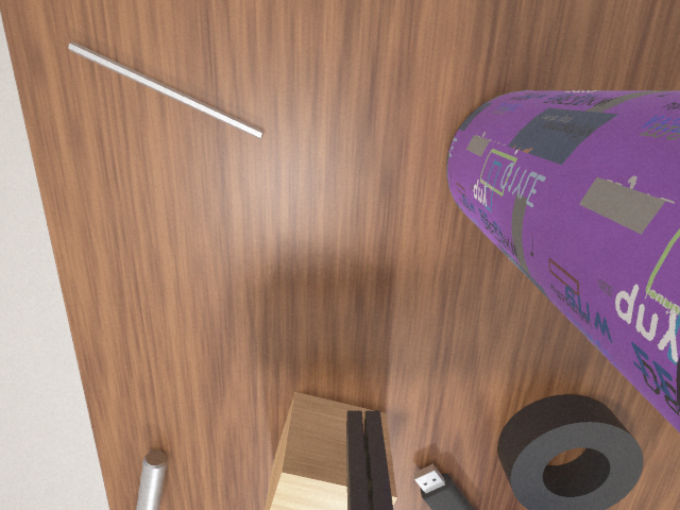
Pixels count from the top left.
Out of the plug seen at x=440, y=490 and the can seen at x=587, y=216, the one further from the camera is the plug.
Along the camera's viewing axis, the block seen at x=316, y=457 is 7.0 inches out.
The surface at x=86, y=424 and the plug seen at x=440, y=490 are 52.2 inches apart.
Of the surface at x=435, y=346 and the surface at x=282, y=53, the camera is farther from the surface at x=435, y=346.
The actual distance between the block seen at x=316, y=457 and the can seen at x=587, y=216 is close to 5.9 inches.
